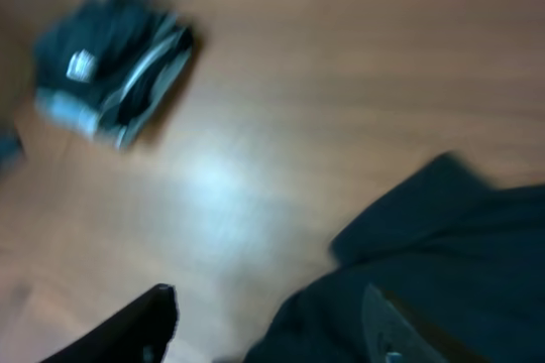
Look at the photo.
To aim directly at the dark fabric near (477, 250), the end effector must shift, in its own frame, down.
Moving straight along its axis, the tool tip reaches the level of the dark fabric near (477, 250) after 20.8 cm.
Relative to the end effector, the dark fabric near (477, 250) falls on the right.
